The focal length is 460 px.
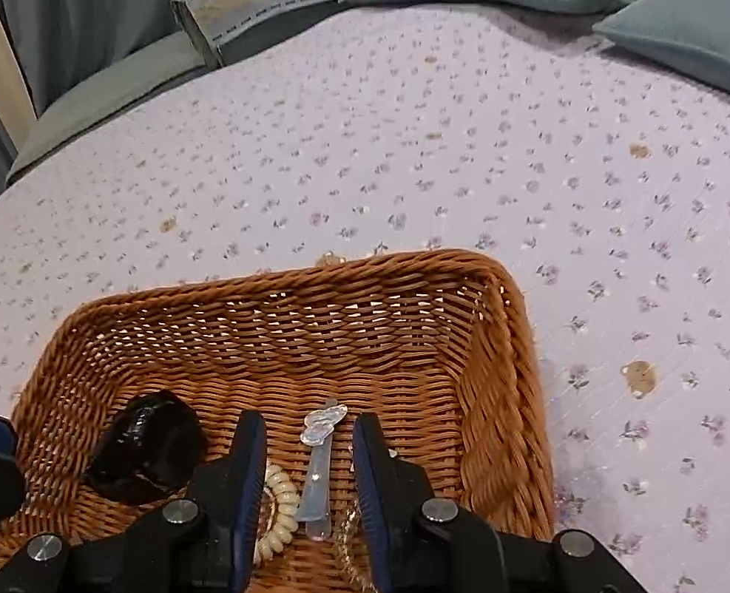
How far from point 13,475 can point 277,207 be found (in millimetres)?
347

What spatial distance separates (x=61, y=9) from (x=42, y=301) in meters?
1.955

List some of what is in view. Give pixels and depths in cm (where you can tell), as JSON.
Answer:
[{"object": "hair clip", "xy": [323, 468], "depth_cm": 19.9}, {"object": "gold chain", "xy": [353, 549]}, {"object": "spiral tie", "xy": [279, 520]}, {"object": "basket", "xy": [282, 290], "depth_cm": 24.5}, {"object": "watch", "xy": [149, 453], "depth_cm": 19.1}]

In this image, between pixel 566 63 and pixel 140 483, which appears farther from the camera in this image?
pixel 566 63

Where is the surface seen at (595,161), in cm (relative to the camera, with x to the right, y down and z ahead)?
(21.5, -12.3, 36.8)

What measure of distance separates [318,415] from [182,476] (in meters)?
0.078

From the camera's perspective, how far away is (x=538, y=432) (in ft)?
0.500

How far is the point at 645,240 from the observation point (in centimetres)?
30.0

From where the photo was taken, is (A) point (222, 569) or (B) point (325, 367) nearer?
(A) point (222, 569)

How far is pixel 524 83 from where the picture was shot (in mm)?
492

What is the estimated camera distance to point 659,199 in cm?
31.9

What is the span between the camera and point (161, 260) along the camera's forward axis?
399mm

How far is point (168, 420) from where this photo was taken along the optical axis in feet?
0.679

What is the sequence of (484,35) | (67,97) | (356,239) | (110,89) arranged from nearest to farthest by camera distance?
(356,239) < (484,35) < (110,89) < (67,97)

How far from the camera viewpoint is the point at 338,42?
2.466ft

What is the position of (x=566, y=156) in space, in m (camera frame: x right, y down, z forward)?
(0.193, -0.132, 0.387)

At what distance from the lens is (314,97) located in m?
0.591

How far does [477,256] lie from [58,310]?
394mm
